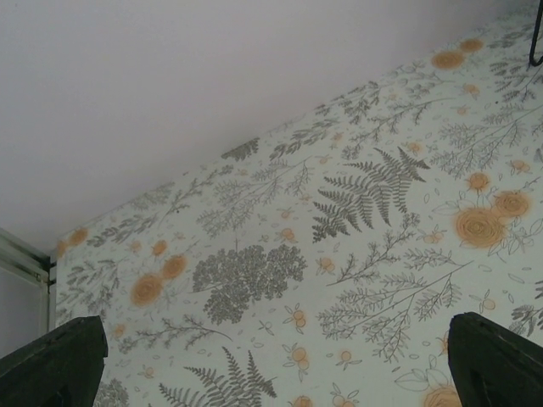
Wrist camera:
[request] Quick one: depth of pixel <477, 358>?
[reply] 0.081 meters
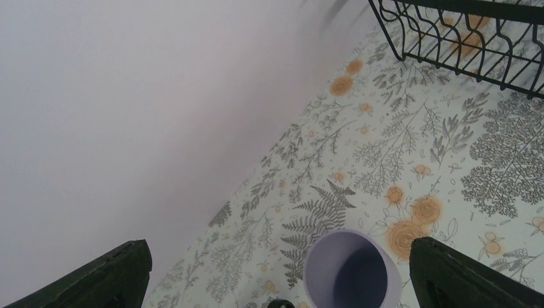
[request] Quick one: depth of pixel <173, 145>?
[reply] 0.392 meters
